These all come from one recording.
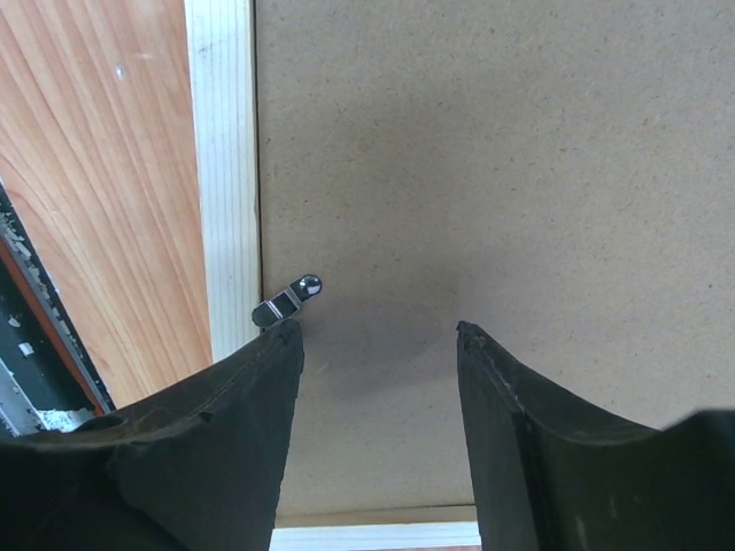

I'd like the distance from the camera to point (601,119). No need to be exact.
14 centimetres
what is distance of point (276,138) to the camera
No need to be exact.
14 centimetres
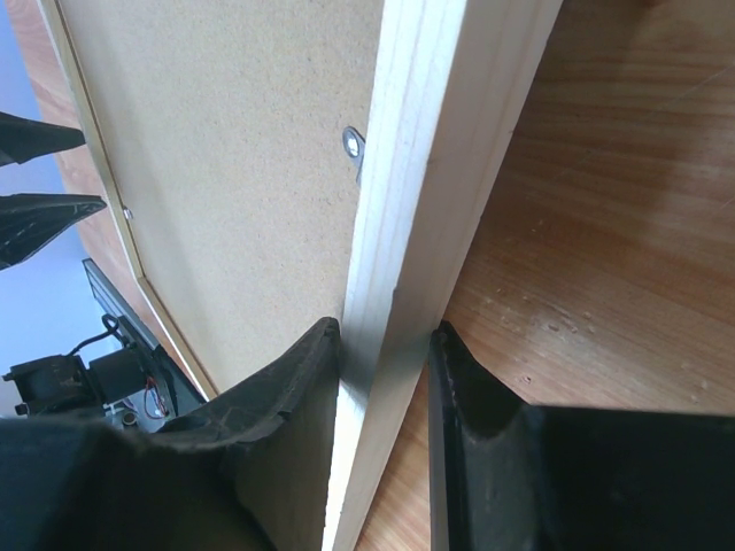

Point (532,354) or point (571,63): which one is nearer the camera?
point (571,63)
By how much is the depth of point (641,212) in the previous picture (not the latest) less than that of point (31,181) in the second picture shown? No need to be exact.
64 centimetres
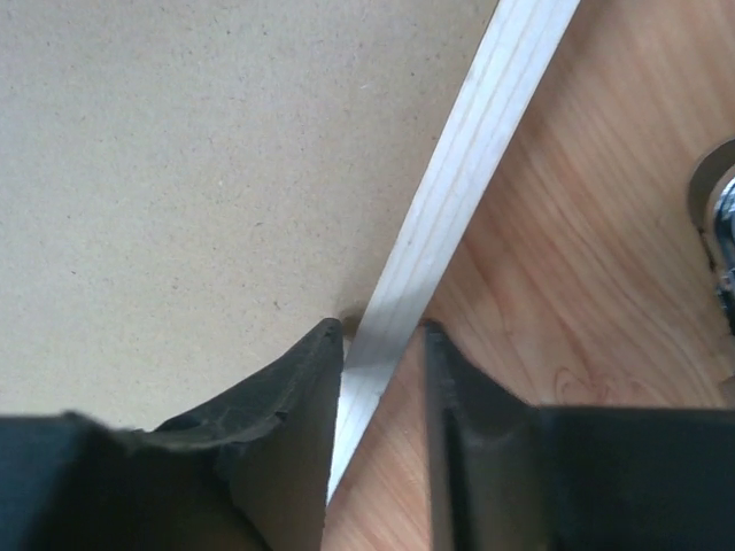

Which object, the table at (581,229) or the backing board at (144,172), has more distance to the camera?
the backing board
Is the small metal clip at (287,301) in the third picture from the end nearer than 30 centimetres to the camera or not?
yes
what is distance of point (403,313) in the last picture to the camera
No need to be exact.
14 centimetres
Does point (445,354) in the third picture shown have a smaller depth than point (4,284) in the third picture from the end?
yes
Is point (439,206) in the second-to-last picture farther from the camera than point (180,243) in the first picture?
no
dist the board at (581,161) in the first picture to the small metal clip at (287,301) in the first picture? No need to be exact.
10 centimetres
